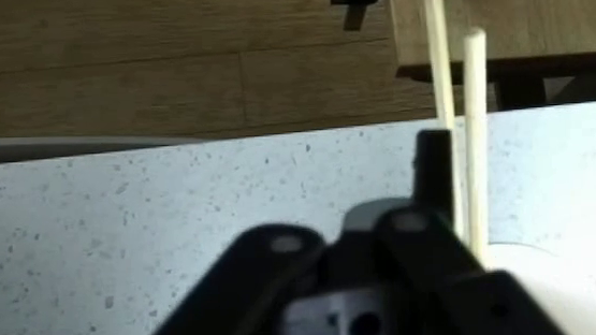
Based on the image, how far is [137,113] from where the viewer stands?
4.466ft

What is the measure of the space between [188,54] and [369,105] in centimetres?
32.1

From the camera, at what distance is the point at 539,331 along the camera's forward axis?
0.294 feet

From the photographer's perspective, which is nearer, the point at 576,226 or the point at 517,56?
the point at 576,226

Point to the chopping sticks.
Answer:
[477, 139]

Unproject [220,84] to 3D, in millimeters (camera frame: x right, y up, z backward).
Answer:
(-128, 143, -1373)

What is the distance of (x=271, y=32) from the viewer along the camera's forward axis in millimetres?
1394

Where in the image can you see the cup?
(556, 293)

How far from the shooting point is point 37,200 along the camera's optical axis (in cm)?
40.6

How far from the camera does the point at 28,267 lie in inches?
15.72

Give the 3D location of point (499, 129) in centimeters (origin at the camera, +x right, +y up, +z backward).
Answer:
(10.8, 2.0, -41.1)

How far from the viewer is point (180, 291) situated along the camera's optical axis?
39.6cm

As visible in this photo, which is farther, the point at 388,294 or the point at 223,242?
the point at 223,242

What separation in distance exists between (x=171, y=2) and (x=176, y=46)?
3.28 inches

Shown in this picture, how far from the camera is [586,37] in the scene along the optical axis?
59.8 centimetres

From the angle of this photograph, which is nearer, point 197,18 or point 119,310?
point 119,310

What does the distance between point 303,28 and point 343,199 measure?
1.025 meters

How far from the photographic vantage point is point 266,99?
136.6 centimetres

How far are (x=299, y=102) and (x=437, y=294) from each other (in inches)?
50.13
